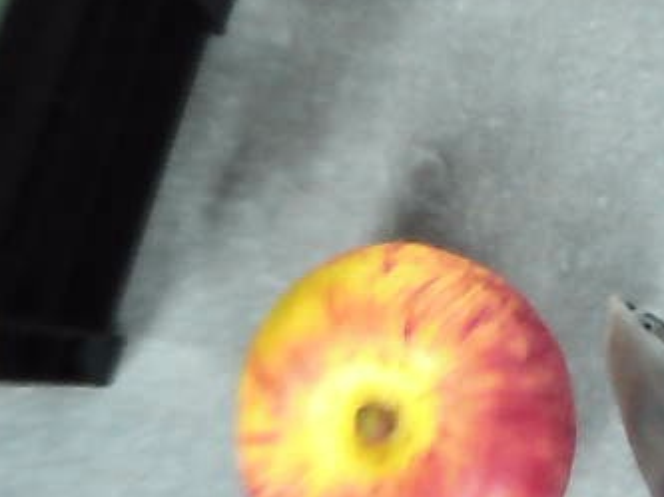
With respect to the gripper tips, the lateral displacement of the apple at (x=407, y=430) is 17 millimeters to the right.
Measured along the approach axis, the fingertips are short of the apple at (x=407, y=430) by 25 millimeters.
